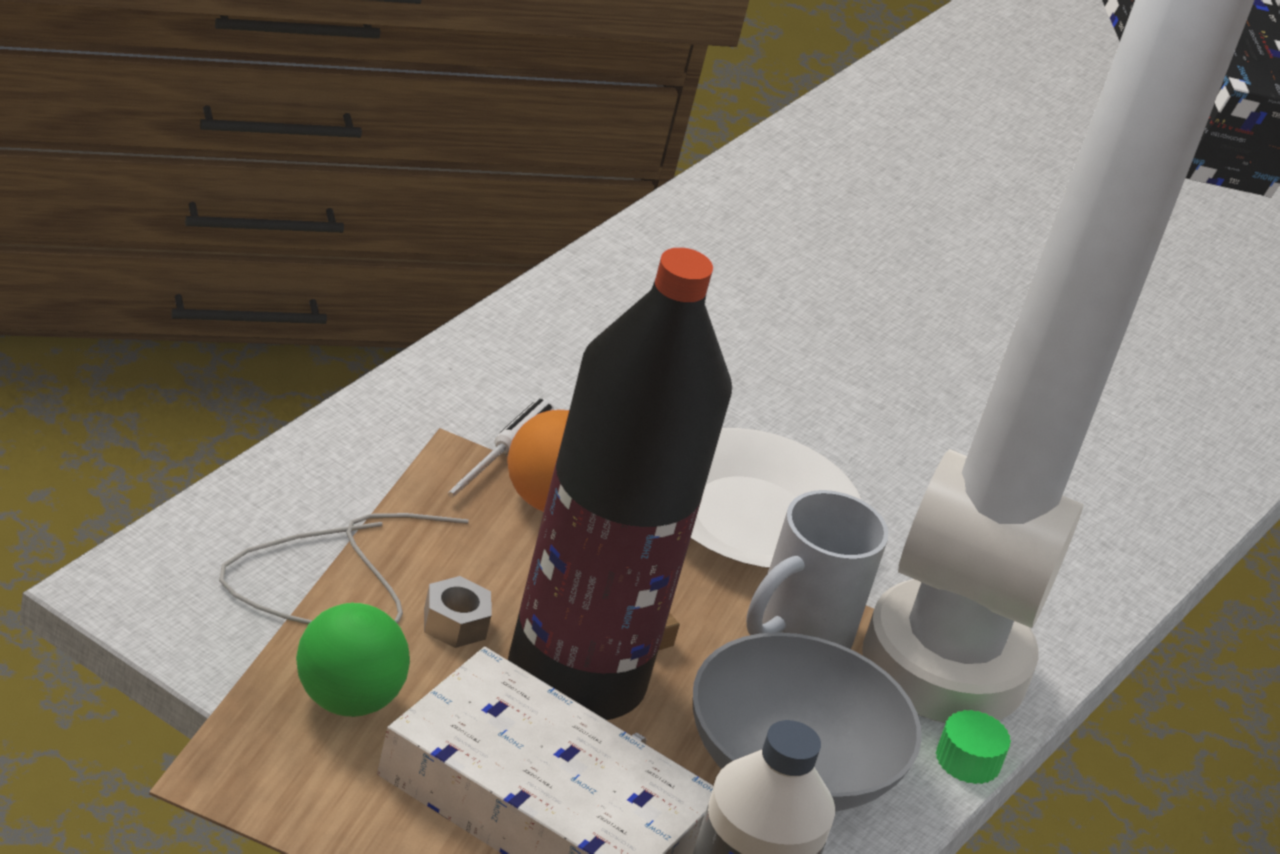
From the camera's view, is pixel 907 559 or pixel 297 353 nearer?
pixel 907 559

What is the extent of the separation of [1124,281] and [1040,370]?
0.074 m

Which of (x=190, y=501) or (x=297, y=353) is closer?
(x=190, y=501)

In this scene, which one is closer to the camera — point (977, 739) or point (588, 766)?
point (588, 766)

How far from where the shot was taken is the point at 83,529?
3.229m

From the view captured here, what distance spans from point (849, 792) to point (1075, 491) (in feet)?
1.424

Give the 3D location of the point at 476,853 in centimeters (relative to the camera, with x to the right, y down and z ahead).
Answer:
(-9.3, 24.3, 183.5)

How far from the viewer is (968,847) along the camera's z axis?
3135 mm

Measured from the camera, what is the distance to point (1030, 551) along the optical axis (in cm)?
193.8

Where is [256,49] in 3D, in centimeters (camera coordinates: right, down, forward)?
(-39.0, -38.4, 327.5)

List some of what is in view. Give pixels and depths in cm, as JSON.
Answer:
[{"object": "bowl", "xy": [816, 696], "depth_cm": 198.3}, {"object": "box", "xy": [538, 769], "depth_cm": 184.3}]

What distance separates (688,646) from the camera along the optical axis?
201.6 cm

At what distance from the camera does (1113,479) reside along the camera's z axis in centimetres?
225.5

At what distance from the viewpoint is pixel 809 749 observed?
1.737 metres

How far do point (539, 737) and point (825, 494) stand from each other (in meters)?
0.272

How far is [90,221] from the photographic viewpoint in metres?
3.365

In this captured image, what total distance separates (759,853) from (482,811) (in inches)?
6.96

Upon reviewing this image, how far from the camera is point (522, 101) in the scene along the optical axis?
338.9 cm
